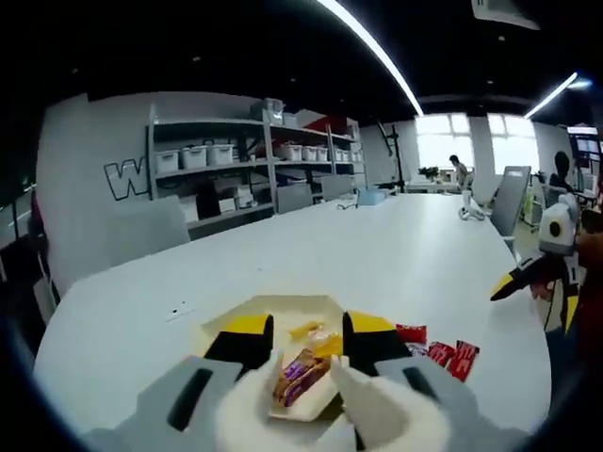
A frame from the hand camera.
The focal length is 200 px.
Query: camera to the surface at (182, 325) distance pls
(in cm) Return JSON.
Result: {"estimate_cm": 26.7}
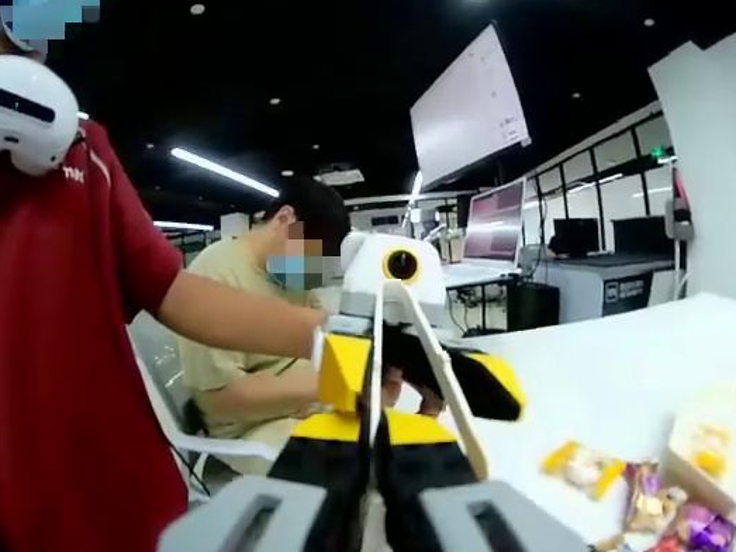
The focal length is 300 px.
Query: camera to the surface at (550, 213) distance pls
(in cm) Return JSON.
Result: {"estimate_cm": 417.0}
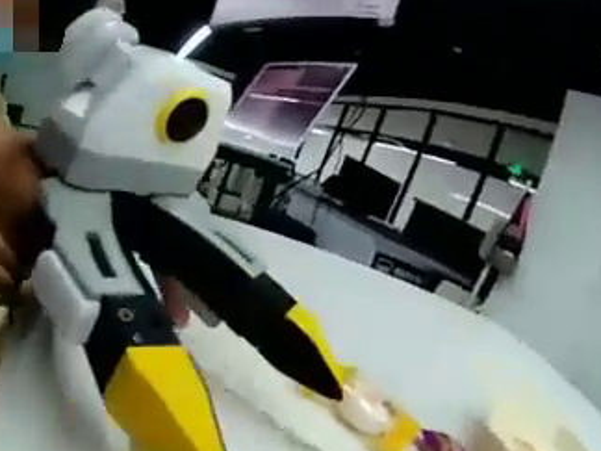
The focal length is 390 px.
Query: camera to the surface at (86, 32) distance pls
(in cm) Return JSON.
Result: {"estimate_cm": 13.4}
